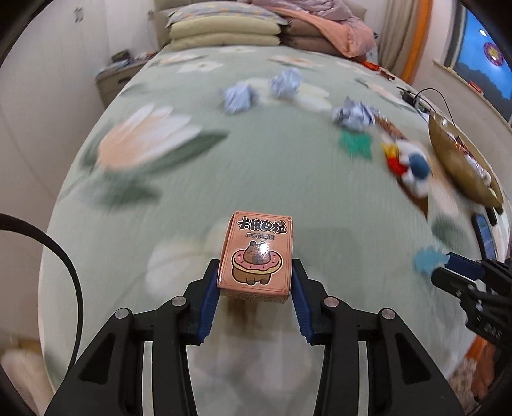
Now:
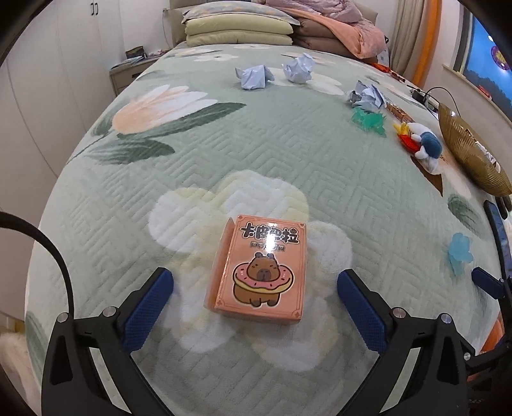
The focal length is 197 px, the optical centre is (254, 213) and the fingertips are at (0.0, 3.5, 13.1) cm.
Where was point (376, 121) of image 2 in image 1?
[363, 144]
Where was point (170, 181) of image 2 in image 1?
[160, 233]
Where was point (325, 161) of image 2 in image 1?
[309, 202]
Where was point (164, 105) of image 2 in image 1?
[148, 134]
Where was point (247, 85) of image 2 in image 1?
[230, 108]
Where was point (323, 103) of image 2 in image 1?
[309, 124]
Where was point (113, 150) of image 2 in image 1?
[102, 191]
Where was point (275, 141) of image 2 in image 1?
[260, 179]
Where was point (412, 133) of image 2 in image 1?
[400, 155]
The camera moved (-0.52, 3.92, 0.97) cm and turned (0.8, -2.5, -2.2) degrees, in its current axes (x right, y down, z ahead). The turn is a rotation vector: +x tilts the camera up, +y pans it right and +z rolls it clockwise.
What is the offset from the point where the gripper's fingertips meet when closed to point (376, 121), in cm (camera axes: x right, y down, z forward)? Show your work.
Same point in image 1: (363, 144)
Lens distortion: too large to triangulate
Estimated depth ≈ 20.0 cm
Right of the camera ≈ 15.9 cm
Down from the camera ≈ -12.0 cm
Offset = (right, down, depth) − fingertips = (15.9, -12.0, 20.0) − (0.0, 3.5, 13.1) = (15.9, -15.5, 6.9) cm
Is that point where the fingertips would close? no
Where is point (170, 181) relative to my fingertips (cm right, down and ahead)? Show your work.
Same point in image 1: (160, 233)
Lens distortion: small
Corrected for the turn = (160, 233) rotated by (-0.8, 2.5, 2.2) degrees = (169, 232)
Parallax in y = 232 − 181 = 51 px
Pixels from centre = 232 − 213 = 19 px
Depth = (focal length × move down − pixels from centre × move ahead) / parallax = (197 × 3.92 − 19 × 0.97) / 51 = (772.24 − 18.43) / 51 = 753.81 / 51 = 14.8 cm
Right of the camera ≈ -6.8 cm
Down from the camera ≈ -2.6 cm
Offset = (right, down, depth) − fingertips = (-6.8, -2.6, 14.8) − (0.0, 3.5, 13.1) = (-6.8, -6.1, 1.7) cm
Is that point where the fingertips would close? no
